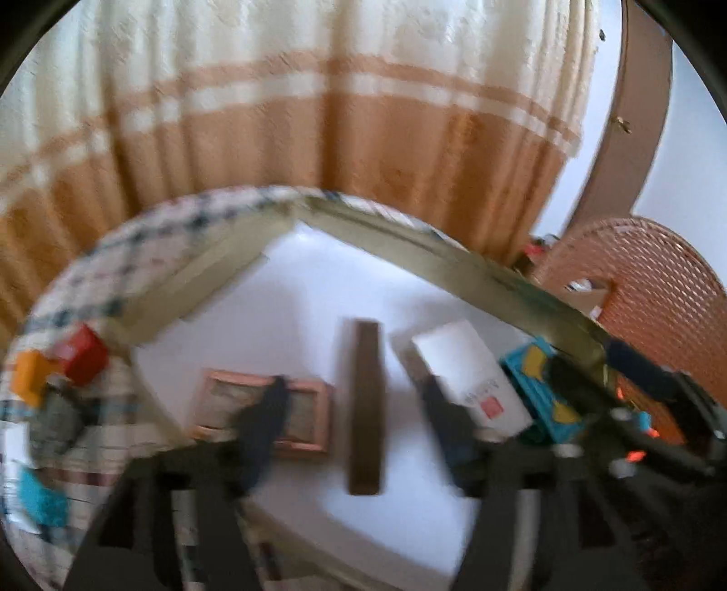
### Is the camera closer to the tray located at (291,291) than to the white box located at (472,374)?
No.

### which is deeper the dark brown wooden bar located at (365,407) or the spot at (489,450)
The dark brown wooden bar located at (365,407).

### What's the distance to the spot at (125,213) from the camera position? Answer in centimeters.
Roughly 31.4 cm.

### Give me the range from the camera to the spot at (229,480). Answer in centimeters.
Roughly 6.3 cm.

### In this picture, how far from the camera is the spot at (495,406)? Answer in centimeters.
Roughly 12.7 cm.

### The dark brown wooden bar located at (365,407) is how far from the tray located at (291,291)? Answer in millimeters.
Roughly 116 mm.

